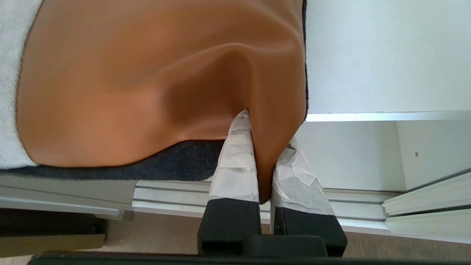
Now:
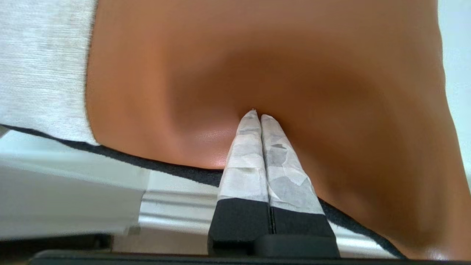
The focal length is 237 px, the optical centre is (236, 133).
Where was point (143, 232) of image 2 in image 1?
[137, 217]
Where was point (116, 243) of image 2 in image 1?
[111, 228]
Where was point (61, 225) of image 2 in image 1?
[61, 200]
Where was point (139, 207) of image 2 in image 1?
[133, 193]
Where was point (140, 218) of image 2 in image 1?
[134, 203]
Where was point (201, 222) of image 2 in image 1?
[190, 207]
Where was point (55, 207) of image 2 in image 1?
[57, 183]
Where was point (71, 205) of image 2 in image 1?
[71, 183]
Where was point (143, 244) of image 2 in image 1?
[137, 230]
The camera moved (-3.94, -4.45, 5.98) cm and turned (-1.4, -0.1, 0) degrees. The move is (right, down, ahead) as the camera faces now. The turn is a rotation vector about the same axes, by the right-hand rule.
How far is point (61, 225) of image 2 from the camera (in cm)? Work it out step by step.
Same point in image 1: (61, 200)
Lens distortion: small
Corrected for the turn = (61, 200) rotated by (1.4, 0.1, 0) degrees = (63, 194)
Disparity in y = 194 − 225 = -31 px
Pixels from centre = 194 − 133 = 61 px
Depth = (focal length × move down − pixels from centre × move ahead) ÷ disparity = (237 × (-4.45) − 61 × 5.98) ÷ (-31) = (-1054.65 − 364.78) ÷ (-31) = -1419.43 ÷ (-31) = 45.8 cm
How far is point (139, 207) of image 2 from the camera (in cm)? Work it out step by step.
Same point in image 1: (133, 193)
Lens distortion: small
Corrected for the turn = (133, 193) rotated by (1.4, 0.1, 0) degrees = (134, 187)
Disparity in y = 187 − 207 = -20 px
Pixels from centre = 187 − 133 = 54 px
Depth = (focal length × move down − pixels from centre × move ahead) ÷ disparity = (237 × (-4.45) − 54 × 5.98) ÷ (-20) = (-1054.65 − 322.92) ÷ (-20) = -1377.57 ÷ (-20) = 68.9 cm
